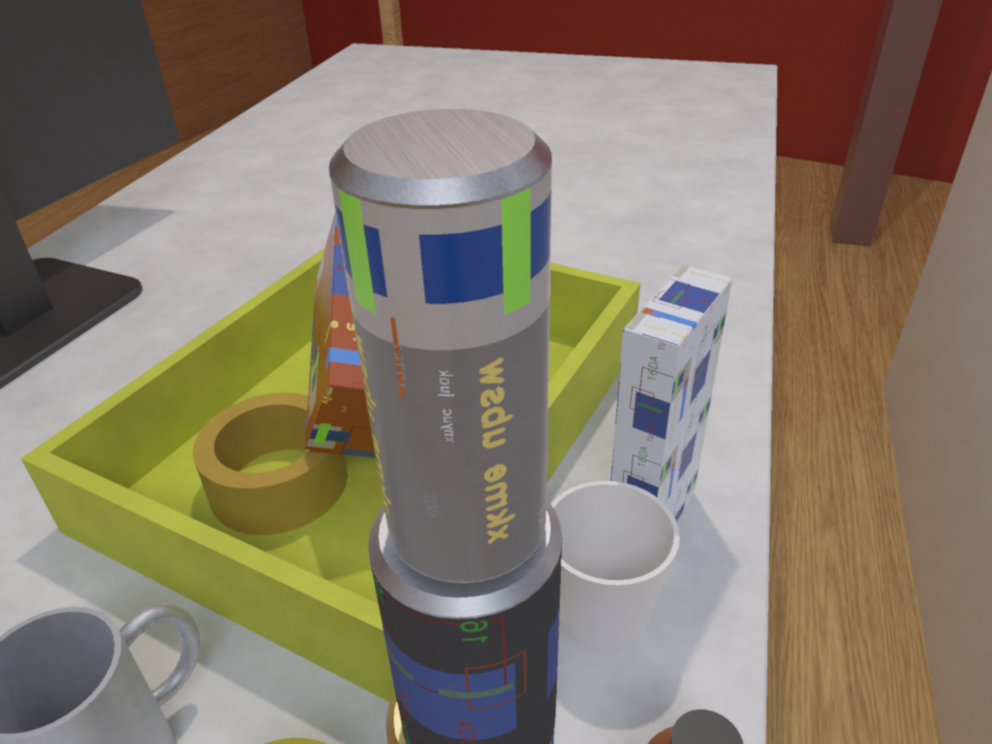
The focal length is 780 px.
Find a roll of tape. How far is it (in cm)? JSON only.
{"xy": [274, 490], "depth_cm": 54.1}
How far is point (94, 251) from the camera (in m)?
0.931
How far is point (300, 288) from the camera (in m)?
0.727
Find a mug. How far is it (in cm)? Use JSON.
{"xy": [75, 665], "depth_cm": 42.3}
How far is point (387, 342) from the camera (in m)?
0.191
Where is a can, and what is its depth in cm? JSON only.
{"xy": [472, 646], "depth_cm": 25.0}
